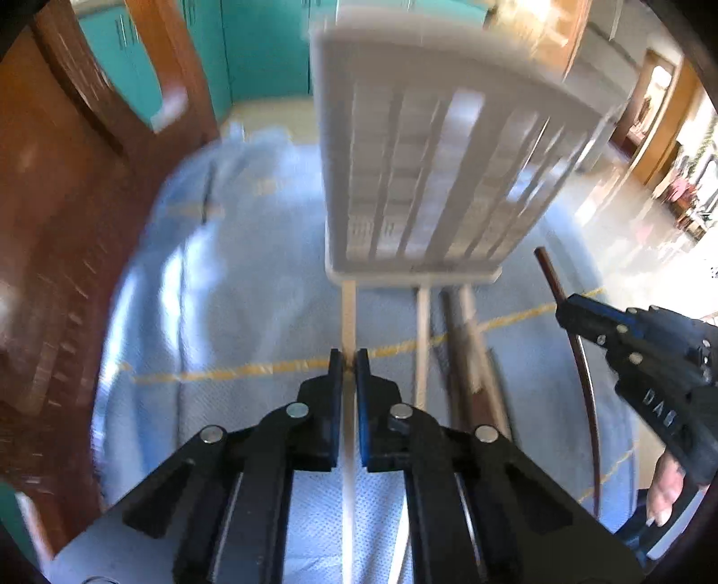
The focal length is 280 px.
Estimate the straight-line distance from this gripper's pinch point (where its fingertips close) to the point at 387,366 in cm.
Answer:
4.0

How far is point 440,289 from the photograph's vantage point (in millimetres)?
190

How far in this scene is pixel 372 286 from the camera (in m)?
0.187

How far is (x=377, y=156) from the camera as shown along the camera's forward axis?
0.097 meters

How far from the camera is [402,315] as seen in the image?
17.9 cm

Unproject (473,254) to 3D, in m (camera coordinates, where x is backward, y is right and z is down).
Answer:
(-0.161, 0.080, -0.022)

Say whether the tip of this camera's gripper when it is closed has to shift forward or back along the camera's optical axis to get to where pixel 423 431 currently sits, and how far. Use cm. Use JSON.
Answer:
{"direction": "back", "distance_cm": 6.4}

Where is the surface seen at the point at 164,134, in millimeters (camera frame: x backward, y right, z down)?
(-133, -122, -104)

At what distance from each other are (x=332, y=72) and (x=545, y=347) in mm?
215

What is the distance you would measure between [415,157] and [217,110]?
1361mm

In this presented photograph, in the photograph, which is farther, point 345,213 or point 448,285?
point 448,285

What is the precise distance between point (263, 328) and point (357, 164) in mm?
112

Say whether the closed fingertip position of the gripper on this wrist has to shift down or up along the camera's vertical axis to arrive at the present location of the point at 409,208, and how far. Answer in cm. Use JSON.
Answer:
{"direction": "up", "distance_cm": 7.3}

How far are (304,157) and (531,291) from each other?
9.47 inches

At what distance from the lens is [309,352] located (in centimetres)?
16.1

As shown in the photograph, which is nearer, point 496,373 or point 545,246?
point 496,373

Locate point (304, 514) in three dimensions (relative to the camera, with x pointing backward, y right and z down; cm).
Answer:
(-11.1, -2.3, 12.1)

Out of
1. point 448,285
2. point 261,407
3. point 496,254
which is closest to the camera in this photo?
point 261,407

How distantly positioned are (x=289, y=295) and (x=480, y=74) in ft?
0.526

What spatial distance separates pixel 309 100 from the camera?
3.964 ft

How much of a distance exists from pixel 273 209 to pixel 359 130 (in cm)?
14.2

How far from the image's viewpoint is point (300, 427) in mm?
70

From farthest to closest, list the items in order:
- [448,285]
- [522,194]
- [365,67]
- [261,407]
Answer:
[448,285], [261,407], [522,194], [365,67]

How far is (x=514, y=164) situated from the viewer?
95mm

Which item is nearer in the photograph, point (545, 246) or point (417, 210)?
point (417, 210)

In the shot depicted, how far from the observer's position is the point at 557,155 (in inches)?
3.39

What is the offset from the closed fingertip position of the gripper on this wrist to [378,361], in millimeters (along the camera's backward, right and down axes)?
(-31, 19, 9)
